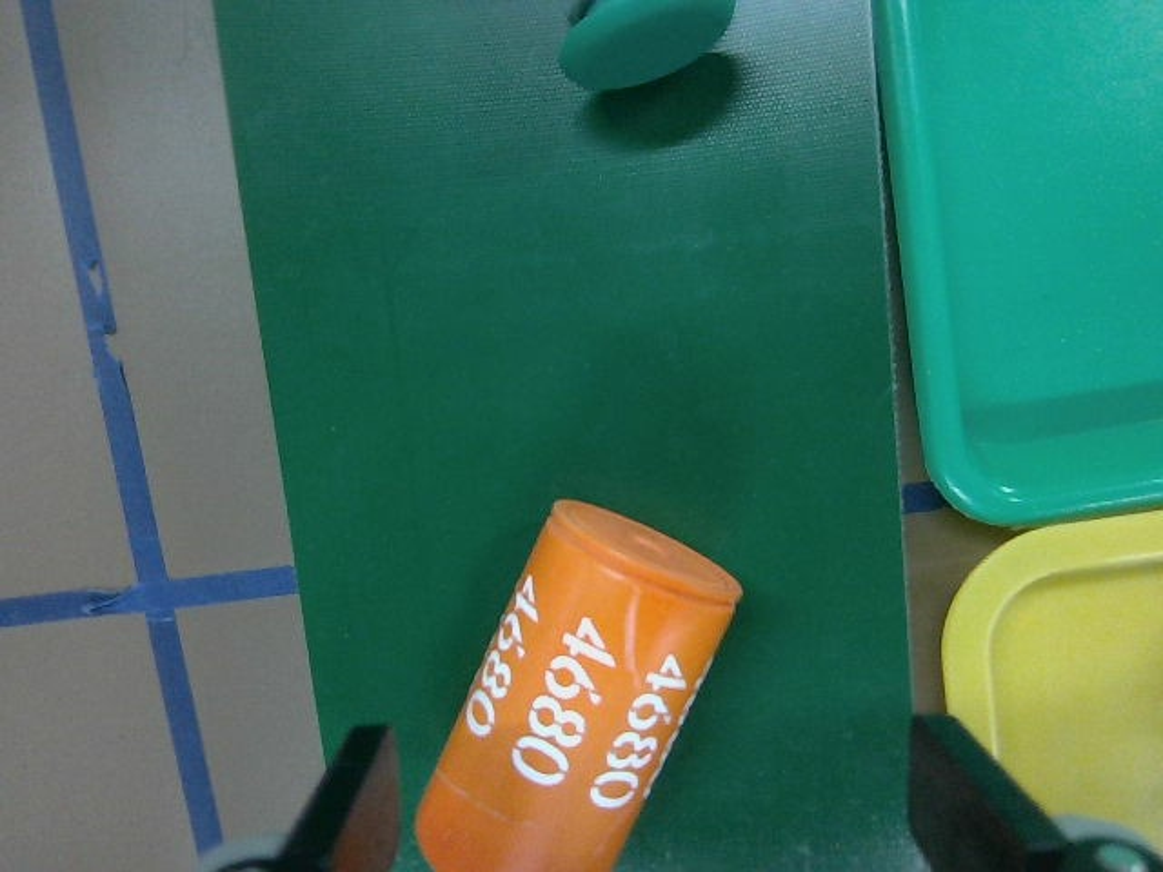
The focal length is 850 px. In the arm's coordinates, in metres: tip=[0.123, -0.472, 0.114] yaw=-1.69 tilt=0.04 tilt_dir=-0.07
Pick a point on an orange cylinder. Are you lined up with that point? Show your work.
Orange cylinder: at (615, 618)
Spot straight below the gripper: (644, 724)
Gap right in the picture: about -0.005 m
Gap up in the picture: about 0.023 m
Picture right, in the arm's axes = (cos(yaw), sin(yaw)) = (cos(-1.69), sin(-1.69)) = (-0.119, -0.993)
Picture up, in the arm's axes = (-sin(yaw), cos(yaw)) = (0.993, -0.119)
Move = gap right * picture right + gap up * picture up = -0.005 * (-0.119, -0.993) + 0.023 * (0.993, -0.119) = (0.023, 0.002) m
New position = tip + move = (0.123, -0.472) + (0.023, 0.002) = (0.146, -0.470) m
Length of the move = sqrt(0.023^2 + 0.002^2) = 0.023 m
Lined up (within 0.02 m)? 0.023 >= 0.02, so no
